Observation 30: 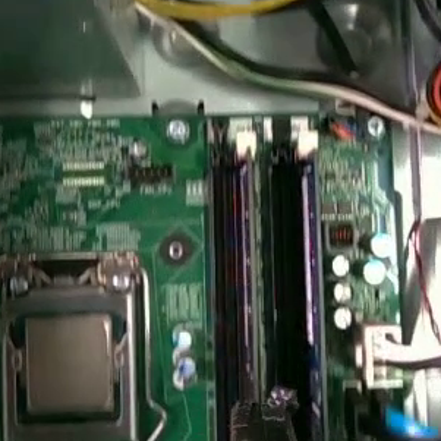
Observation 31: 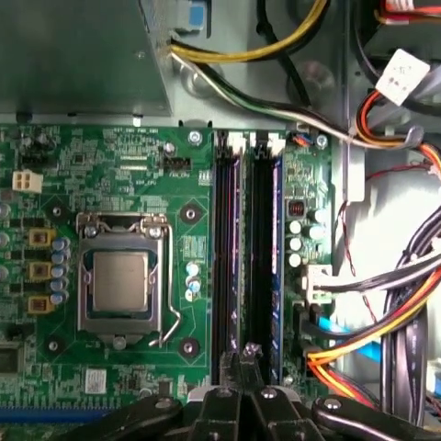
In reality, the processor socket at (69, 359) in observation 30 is 3.1 centimeters wide.
